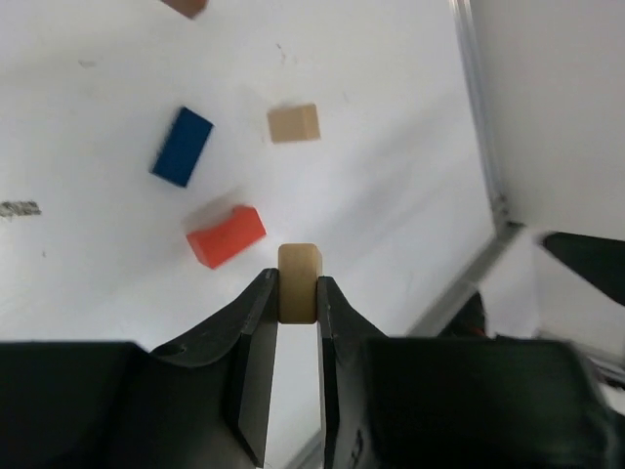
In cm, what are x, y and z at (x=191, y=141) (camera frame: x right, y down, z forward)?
(-9.9, -8.0, 31.4)

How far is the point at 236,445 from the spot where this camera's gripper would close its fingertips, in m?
0.093

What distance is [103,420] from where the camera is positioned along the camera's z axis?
3.0cm

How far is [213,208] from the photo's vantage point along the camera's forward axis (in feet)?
1.145

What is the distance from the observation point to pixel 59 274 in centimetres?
28.2

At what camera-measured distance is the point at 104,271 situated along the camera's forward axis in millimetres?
300

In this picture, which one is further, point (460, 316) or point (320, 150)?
point (460, 316)

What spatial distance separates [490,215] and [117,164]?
0.588 meters

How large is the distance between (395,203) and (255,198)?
0.207 metres

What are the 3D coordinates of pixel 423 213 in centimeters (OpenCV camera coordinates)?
(15.6, -3.5, 54.2)

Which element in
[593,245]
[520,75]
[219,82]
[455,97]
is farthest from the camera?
[520,75]

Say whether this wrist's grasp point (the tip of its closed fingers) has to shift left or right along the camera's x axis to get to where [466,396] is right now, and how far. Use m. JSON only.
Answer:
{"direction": "right", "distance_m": 0.019}

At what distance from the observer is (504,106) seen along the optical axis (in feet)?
2.061

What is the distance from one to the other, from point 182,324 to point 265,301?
26.4 cm

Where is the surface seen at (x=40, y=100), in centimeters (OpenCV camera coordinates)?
(-18.7, -9.4, 26.0)

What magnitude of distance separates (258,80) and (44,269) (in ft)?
0.778

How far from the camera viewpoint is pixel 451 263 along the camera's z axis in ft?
1.988

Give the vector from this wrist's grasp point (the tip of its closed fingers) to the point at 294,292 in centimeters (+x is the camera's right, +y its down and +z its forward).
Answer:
(0.0, 0.0, -3.0)

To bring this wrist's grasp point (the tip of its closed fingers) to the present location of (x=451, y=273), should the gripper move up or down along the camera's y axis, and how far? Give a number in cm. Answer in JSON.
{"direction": "down", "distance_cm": 3.9}

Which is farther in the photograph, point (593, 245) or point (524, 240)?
point (524, 240)

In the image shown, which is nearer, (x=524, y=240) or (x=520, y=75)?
(x=520, y=75)

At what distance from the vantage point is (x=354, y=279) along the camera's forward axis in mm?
474

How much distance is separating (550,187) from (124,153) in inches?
25.92

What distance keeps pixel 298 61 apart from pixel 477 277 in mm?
468

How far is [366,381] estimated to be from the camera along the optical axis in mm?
33

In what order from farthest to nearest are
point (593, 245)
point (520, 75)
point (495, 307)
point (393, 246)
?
point (495, 307) > point (520, 75) > point (393, 246) > point (593, 245)

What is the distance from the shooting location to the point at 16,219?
10.29 inches
